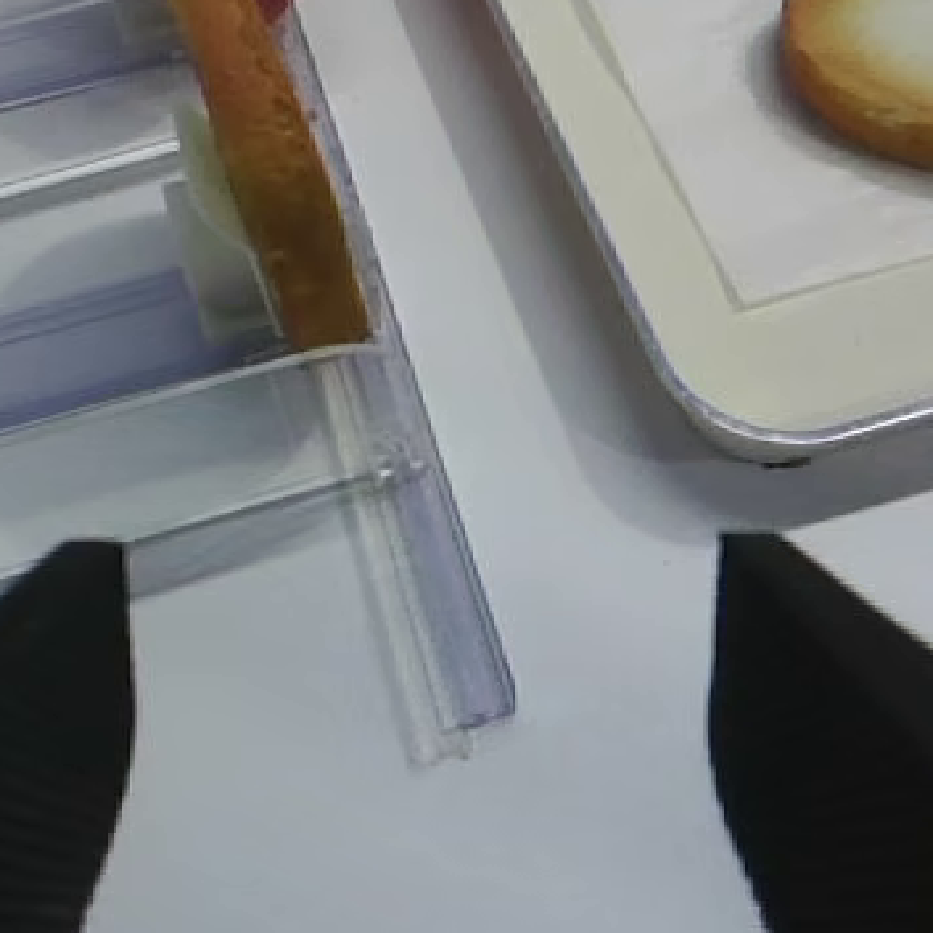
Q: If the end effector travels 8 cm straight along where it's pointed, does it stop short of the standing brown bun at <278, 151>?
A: yes
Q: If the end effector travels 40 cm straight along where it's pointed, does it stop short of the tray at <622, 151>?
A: no
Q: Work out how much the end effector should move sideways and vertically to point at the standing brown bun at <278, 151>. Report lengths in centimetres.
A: 2.7 cm left and 0.7 cm up
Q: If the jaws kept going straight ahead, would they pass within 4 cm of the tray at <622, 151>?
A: no
